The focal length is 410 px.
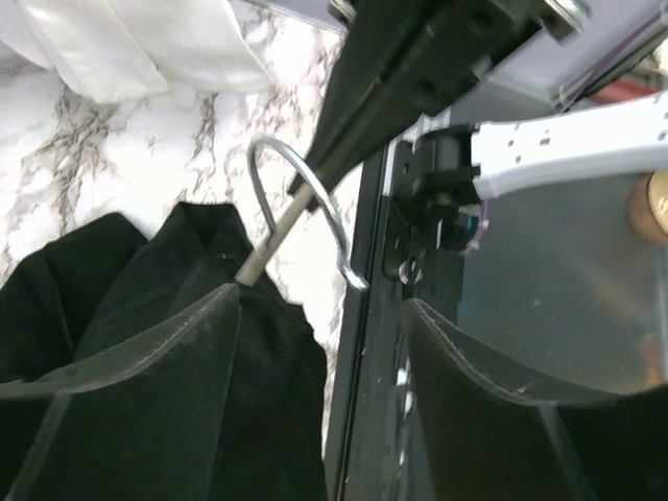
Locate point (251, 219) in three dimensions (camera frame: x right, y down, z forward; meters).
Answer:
(-0.101, -0.042, 0.482)

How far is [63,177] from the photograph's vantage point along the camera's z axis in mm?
434

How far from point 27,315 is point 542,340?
588mm

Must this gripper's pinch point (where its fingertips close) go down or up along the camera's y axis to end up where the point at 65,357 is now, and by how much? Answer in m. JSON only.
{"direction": "down", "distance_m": 0.070}

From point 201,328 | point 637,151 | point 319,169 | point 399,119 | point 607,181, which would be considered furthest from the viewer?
point 607,181

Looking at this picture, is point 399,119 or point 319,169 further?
point 319,169

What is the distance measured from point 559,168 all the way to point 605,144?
0.128 feet

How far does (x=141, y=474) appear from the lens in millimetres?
78

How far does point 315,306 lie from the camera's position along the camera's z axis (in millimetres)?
479

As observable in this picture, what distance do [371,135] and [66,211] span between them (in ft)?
1.290

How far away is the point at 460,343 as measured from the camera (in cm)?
9.7

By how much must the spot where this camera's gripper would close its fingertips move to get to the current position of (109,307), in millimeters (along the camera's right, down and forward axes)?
(-192, 26, 203)

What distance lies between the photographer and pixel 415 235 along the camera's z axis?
0.530 metres

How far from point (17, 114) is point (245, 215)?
0.265 metres

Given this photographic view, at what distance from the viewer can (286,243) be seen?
1.598 ft

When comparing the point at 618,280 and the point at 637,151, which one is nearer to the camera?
the point at 637,151

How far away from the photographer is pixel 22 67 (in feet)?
1.481

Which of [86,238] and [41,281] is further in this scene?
[86,238]

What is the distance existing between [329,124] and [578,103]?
682mm

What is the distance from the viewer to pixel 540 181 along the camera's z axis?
38.8cm

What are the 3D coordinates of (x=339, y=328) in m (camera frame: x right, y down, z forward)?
(0.003, 0.086, 0.482)

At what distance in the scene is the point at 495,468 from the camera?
0.066 metres

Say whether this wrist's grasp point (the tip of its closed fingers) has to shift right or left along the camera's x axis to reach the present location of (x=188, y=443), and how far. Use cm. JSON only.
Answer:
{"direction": "left", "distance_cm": 3.0}

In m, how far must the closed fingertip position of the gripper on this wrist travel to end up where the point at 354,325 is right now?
0.346

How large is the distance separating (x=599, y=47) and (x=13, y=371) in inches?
31.97

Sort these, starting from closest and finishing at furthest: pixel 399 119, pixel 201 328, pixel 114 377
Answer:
pixel 114 377 → pixel 201 328 → pixel 399 119

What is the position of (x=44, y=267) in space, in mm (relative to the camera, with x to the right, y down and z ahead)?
(-257, 11, 355)
